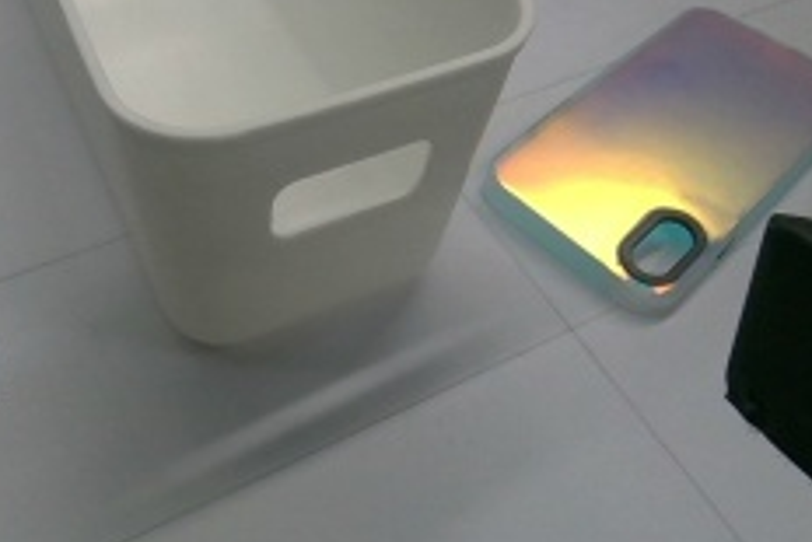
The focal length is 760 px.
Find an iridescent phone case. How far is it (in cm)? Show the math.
Pixel: (638, 176)
Edge pixels: (604, 78), (751, 218)
Size in the image = √((751 − 604)² + (218 − 78)²) = 203 px
Actual size ≈ 7.5 cm
Depth = focal length × actual size / size in the image = 760 × 7.5 / 203 = 28.1 cm
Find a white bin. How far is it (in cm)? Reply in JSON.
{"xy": [285, 22], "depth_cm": 29.7}
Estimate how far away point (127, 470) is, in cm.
20.4
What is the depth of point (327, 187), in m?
0.259
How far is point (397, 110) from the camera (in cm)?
15.8
